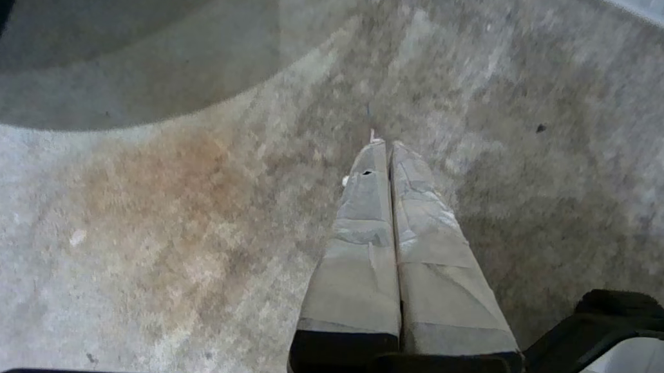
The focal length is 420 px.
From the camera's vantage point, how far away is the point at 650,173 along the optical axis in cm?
57.3

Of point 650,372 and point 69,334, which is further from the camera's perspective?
point 69,334

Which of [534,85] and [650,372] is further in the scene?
[534,85]

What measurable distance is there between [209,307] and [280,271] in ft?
0.368

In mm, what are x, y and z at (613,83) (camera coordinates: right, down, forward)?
(409, -150, 582)

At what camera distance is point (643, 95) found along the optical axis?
0.579 metres

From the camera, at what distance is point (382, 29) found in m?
0.603

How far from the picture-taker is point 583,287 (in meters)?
0.572

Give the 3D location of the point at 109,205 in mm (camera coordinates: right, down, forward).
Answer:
(-323, 28, 611)

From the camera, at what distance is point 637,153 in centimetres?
57.5

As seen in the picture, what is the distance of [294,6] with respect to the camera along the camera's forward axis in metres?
0.612

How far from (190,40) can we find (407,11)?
0.325m

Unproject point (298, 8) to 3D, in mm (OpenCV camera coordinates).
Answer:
(-50, -264, 611)

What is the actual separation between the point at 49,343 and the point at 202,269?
24.2 centimetres

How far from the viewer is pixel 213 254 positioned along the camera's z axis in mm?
598

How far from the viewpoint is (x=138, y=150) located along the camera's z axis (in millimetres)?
613

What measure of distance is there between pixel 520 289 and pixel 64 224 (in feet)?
2.168

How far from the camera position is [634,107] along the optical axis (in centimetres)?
57.8

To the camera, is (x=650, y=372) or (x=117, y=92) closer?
(x=650, y=372)

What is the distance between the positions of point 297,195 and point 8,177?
0.427 m

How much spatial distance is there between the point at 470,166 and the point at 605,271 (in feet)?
0.788
